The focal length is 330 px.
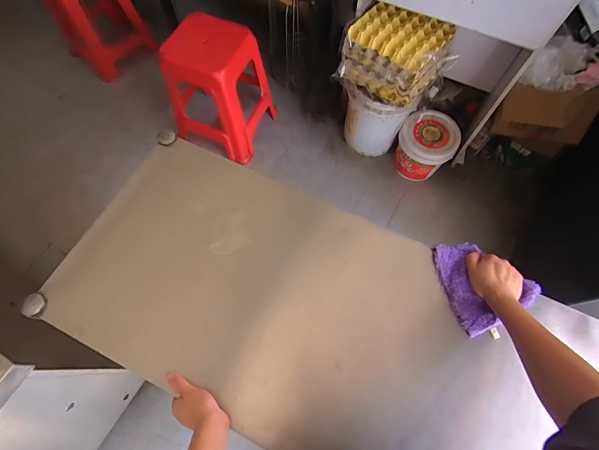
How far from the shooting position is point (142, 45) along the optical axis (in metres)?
1.790

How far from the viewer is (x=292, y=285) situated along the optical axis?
0.620 m

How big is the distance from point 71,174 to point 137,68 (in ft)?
2.320

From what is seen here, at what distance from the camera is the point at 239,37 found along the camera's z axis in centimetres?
124.4

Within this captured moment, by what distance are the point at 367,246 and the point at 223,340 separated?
32.3cm

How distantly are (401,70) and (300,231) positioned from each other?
809 millimetres

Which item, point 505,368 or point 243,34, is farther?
point 243,34

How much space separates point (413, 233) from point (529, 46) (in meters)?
0.860

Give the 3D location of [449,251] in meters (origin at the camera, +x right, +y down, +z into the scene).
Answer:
(0.287, 0.052, 0.628)

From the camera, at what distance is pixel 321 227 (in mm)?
643

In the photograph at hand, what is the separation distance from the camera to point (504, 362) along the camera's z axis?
565mm

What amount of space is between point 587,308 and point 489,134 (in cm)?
93.4

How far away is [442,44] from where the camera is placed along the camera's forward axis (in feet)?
3.755

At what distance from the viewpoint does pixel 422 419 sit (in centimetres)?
53.2

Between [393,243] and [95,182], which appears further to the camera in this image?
[95,182]

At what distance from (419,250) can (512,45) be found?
99.9cm

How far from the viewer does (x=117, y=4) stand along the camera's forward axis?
64.29 inches

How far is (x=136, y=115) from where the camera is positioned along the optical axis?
5.209 ft

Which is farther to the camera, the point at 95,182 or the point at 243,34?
the point at 95,182

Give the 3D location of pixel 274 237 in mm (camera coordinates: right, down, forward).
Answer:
(-48, 25, 636)

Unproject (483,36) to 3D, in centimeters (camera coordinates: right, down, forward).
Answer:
(68.6, -70.1, 122.1)

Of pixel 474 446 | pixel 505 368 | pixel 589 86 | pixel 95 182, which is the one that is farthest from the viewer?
pixel 95 182

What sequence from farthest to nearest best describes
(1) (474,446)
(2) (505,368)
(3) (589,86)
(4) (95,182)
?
(4) (95,182)
(3) (589,86)
(2) (505,368)
(1) (474,446)
